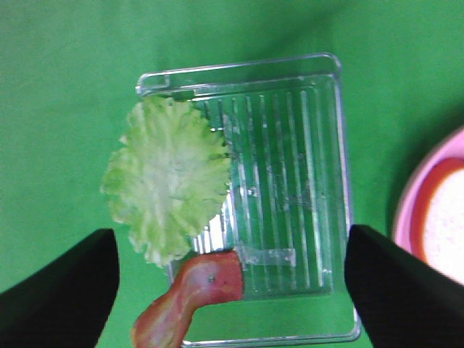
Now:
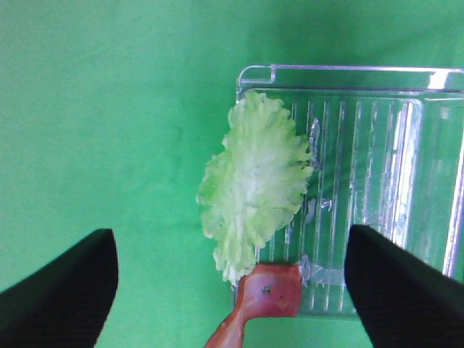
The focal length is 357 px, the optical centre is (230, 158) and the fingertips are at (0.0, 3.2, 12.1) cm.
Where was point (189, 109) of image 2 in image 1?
[116, 122]
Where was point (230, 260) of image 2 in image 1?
[152, 244]
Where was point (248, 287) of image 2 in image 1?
[192, 276]
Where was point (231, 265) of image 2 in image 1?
[154, 249]
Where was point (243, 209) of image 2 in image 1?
[165, 200]
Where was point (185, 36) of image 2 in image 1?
[101, 59]
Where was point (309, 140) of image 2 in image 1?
[223, 135]
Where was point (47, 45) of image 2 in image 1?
out of view
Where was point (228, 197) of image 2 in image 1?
[139, 187]
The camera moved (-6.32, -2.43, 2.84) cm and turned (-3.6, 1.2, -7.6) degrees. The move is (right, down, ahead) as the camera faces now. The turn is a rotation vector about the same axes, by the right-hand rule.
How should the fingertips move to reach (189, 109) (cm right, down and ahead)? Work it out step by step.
In image 1: (116, 122)
Lens distortion: small
With the camera's turn undone = (116, 122) rotated by (3.6, -1.2, 7.6) degrees = (114, 83)
Parallax in x = 114 - 189 = -75 px
Pixels from centre = 114 - 230 = -116 px
Depth = (focal length * move right - pixels from centre * move ahead) / parallax = (357 * (-6.32) - (-116) * 2.84) / (-75) = (-2256.24 - (-329.44)) / (-75) = -1926.8 / (-75) = 25.7 cm
Right of the camera = (x - centre x) * depth / focal length = (189 - 230) * 25.7 / 357 = -3.0 cm
Down from the camera = (y - centre y) * depth / focal length = (109 - 158) * 25.7 / 357 = -3.5 cm
Offset = (right, down, depth) - fingertips = (-3.0, -3.5, 25.7) - (0.0, 3.2, 12.1) = (-3.0, -6.7, 13.6) cm
Between the fingers? no
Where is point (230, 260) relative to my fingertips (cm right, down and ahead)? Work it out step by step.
In image 1: (152, 244)
Lens distortion: small
With the camera's turn undone = (152, 244) rotated by (3.6, -1.2, 7.6) degrees = (136, 210)
Parallax in x = 136 - 230 = -94 px
Pixels from centre = 136 - 230 = -94 px
Depth = (focal length * move right - pixels from centre * move ahead) / parallax = (357 * (-6.32) - (-94) * 2.84) / (-94) = (-2256.24 - (-266.96)) / (-94) = -1989.28 / (-94) = 21.2 cm
Right of the camera = (x - centre x) * depth / focal length = (230 - 230) * 21.2 / 357 = 0.0 cm
Down from the camera = (y - centre y) * depth / focal length = (260 - 158) * 21.2 / 357 = 6.1 cm
Offset = (right, down, depth) - fingertips = (0.0, 6.1, 21.2) - (0.0, 3.2, 12.1) = (0.0, 2.9, 9.1) cm
Between the fingers? no
